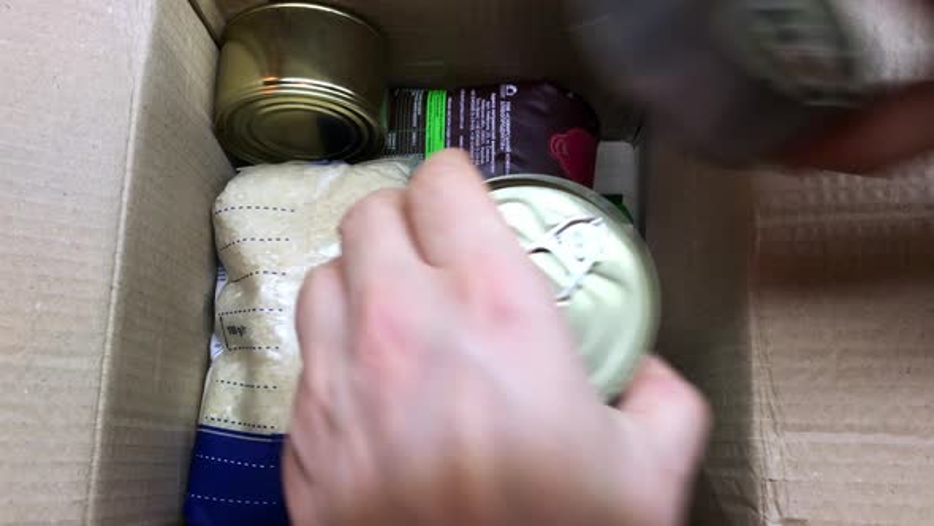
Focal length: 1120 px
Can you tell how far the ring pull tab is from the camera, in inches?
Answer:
roughly 14.5 inches
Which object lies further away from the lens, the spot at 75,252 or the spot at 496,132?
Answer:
the spot at 496,132
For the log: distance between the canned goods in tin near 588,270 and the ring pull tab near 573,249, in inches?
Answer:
roughly 0.3 inches
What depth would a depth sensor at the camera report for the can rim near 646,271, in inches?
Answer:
roughly 14.6 inches
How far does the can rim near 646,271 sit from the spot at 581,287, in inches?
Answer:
roughly 1.0 inches
